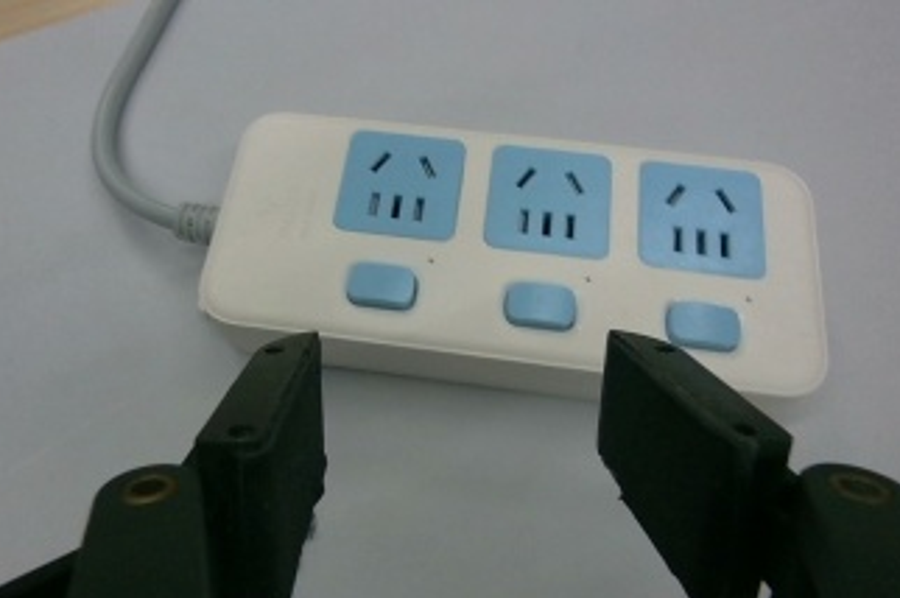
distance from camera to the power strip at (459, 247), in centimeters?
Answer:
16.6
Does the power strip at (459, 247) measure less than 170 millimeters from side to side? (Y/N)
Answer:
Y
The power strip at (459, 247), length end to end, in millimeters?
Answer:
165
